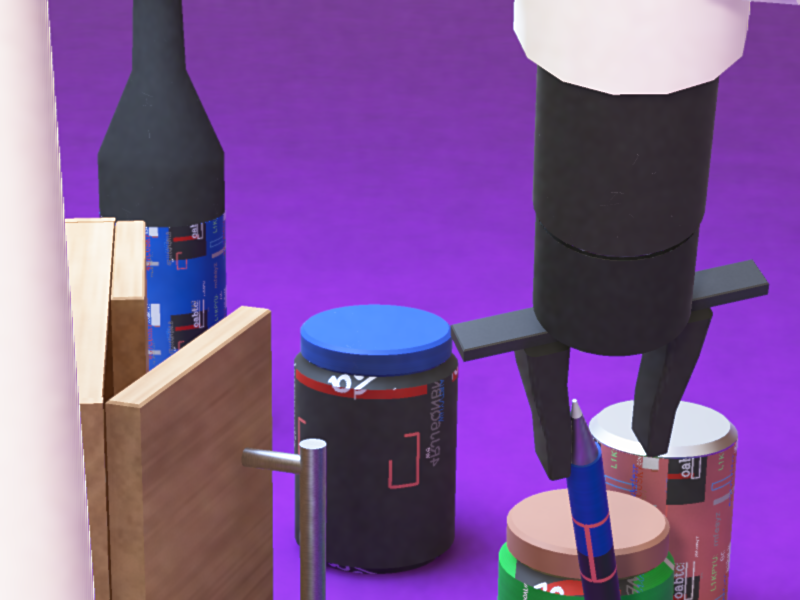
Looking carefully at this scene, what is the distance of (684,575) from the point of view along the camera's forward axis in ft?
3.29

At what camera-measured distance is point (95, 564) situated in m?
0.76

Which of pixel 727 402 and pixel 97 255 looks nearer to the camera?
pixel 97 255

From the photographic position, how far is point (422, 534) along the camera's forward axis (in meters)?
1.10

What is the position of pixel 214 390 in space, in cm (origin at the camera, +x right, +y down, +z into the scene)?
(-7.3, 3.6, 80.3)

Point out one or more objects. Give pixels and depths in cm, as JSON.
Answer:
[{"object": "jar", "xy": [380, 433], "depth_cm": 107.0}]

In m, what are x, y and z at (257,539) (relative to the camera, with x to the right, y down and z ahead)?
(-0.061, 0.102, 0.865)

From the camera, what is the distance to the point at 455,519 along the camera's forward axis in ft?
3.85

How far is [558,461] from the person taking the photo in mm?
750

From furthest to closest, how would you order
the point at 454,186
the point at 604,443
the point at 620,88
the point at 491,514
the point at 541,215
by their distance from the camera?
the point at 454,186, the point at 491,514, the point at 604,443, the point at 541,215, the point at 620,88

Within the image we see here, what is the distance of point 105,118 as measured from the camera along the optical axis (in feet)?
7.13

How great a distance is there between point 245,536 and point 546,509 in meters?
0.15

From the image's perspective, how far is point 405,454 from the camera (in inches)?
42.39

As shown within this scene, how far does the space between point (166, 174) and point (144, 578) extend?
0.47 m

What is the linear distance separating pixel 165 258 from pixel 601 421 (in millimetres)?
318

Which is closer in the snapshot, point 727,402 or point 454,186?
point 727,402

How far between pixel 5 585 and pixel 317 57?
2201mm

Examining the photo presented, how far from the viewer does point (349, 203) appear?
184.7 cm
